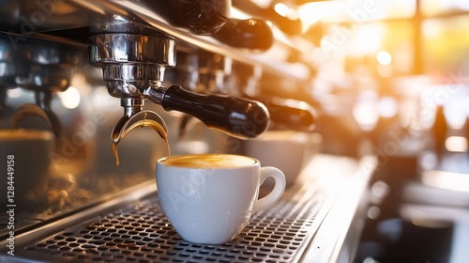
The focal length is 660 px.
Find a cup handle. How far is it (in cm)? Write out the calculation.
Pixel: (274, 191)
Edge pixels: (261, 209), (277, 168)
Span in pixels = √((277 − 261)² + (209 − 168)²) = 44 px
True span ≈ 3.8 cm
Distance = focal length × true span ÷ span in pixels = 660 × 3.8 ÷ 44 = 57.0 cm
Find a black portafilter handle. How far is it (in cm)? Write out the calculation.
Pixel: (219, 111)
Edge pixels: (163, 96), (268, 125)
Span in pixels = √((268 − 163)² + (125 − 96)²) = 109 px
True span ≈ 8.0 cm
Distance = focal length × true span ÷ span in pixels = 660 × 8.0 ÷ 109 = 48.4 cm
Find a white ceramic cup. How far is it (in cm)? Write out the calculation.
Pixel: (213, 193)
Edge pixels: (159, 198), (284, 188)
Span in pixels = √((284 − 159)² + (198 − 188)²) = 125 px
True span ≈ 9.9 cm
Distance = focal length × true span ÷ span in pixels = 660 × 9.9 ÷ 125 = 52.3 cm
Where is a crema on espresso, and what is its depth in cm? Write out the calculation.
Pixel: (208, 161)
Edge pixels: (160, 161), (256, 161)
Span in pixels = 256 − 160 = 96 px
True span ≈ 8.1 cm
Distance = focal length × true span ÷ span in pixels = 660 × 8.1 ÷ 96 = 55.7 cm
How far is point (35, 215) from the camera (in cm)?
56.9
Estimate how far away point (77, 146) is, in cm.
61.4
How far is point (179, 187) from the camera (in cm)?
51.5
